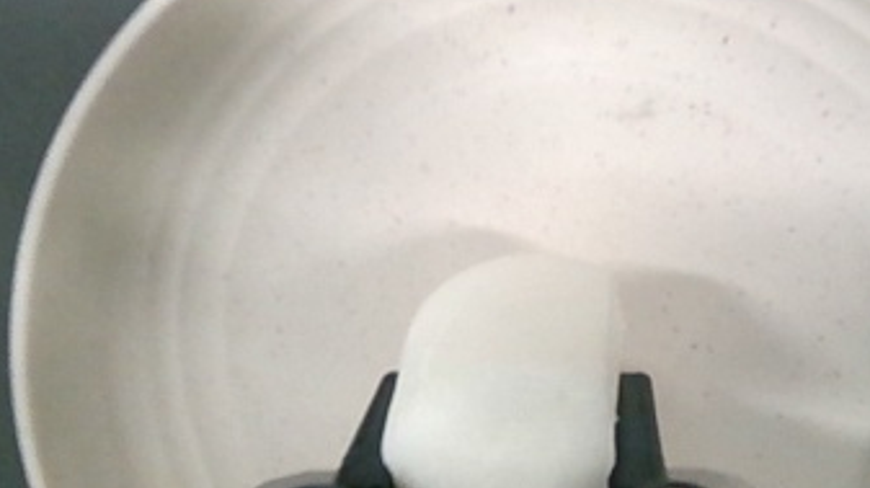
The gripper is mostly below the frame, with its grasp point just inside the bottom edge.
- Give me the side offset to the plate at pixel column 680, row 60, measured from the fingertips.
- Relative to the jaws, the side-to-side position of the plate is 2.7 centimeters to the right.
- How far is it, along the gripper's heading, from the fingertips to the plate?
- The forward distance from the fingertips along the gripper's axis to the plate is 1.4 centimeters.
- To get the plate straight ahead of the gripper, up or down in its camera view?
- In the camera picture, the vertical way to aim at the plate is up.
